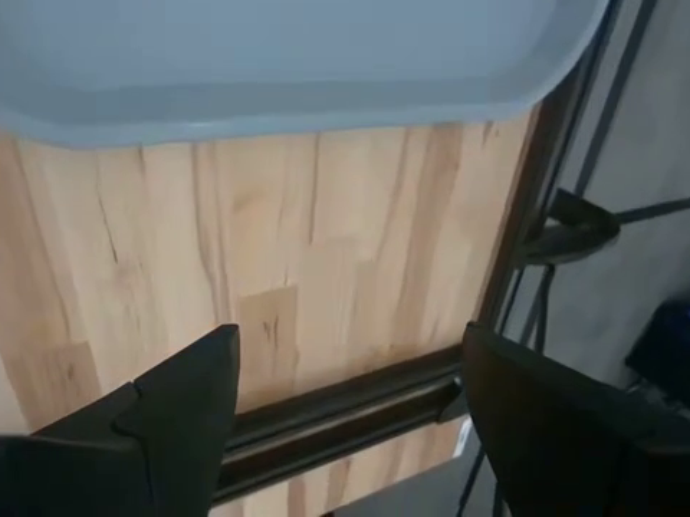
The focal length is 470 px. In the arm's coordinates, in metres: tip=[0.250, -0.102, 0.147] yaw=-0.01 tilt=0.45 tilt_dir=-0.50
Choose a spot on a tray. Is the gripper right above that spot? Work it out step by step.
Tray: at (81, 72)
Spot straight below the gripper: (200, 138)
Gap right in the image ≈ -0.047 m
Gap up in the image ≈ 0.037 m
Image right, in the arm's axes = (cos(yaw), sin(yaw)) = (cos(-0.01), sin(-0.01)) = (1.000, -0.010)
Image up, in the arm's axes = (-sin(yaw), cos(yaw)) = (0.010, 1.000)
Move = gap right × image right + gap up × image up = -0.047 × (1.000, -0.010) + 0.037 × (0.010, 1.000) = (-0.047, 0.037) m
Target = tip + move = (0.250, -0.102) + (-0.047, 0.037) = (0.203, -0.065) m
Length of the move = √((-0.047)² + 0.037²) = 0.060 m
Lined up (within 0.02 m)? 0.060 ≥ 0.02, so no
